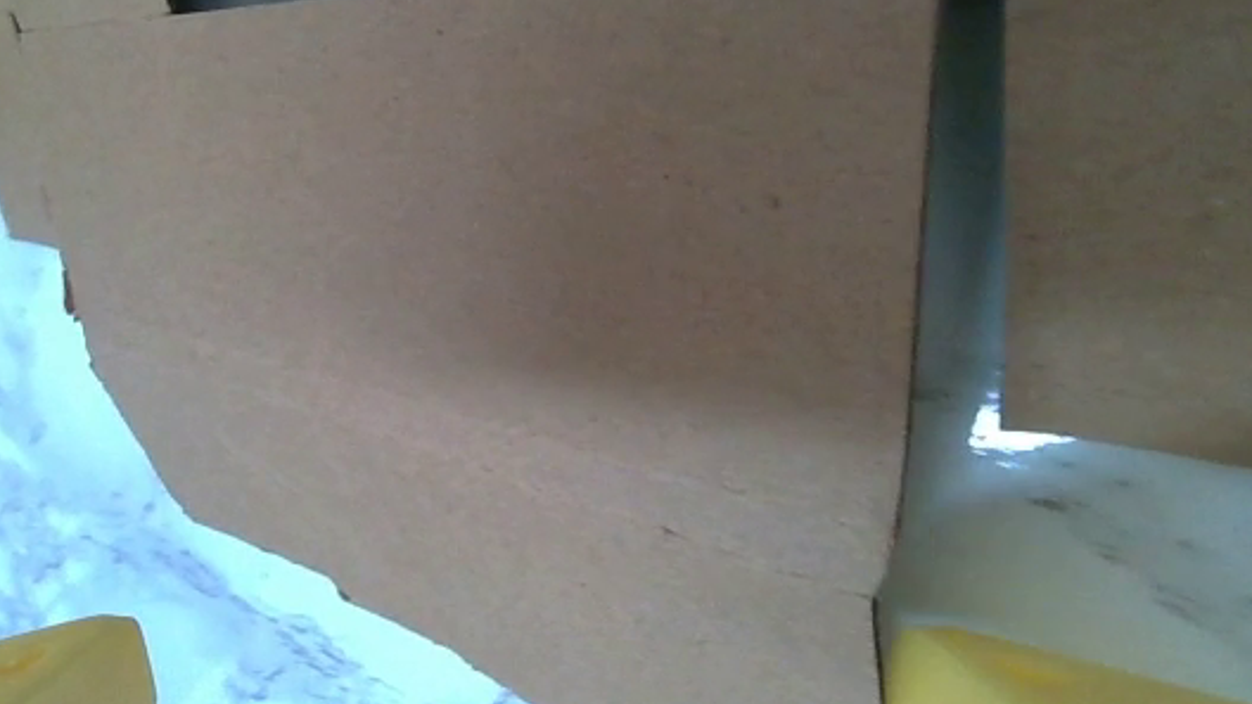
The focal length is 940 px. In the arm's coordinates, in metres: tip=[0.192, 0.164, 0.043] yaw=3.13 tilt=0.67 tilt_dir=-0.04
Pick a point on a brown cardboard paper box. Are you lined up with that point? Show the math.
Brown cardboard paper box: at (494, 285)
Spot straight below the gripper: (683, 512)
Error right in the picture ~ -0.030 m
Error up in the picture ~ 0.023 m
Picture right, in the arm's axes = (cos(yaw), sin(yaw)) = (cos(3.13), sin(3.13)) = (-1.000, 0.012)
Picture up, in the arm's axes = (-sin(yaw), cos(yaw)) = (-0.012, -1.000)
Move = error right * picture right + error up * picture up = -0.030 * (-1.000, 0.012) + 0.023 * (-0.012, -1.000) = (0.030, -0.023) m
New position = tip + move = (0.192, 0.164) + (0.030, -0.023) = (0.222, 0.141) m
Distance to move = sqrt(0.030**2 + (-0.023)**2) = 0.038 m
Lined up (within 0.02 m)? 0.038 >= 0.02, so no
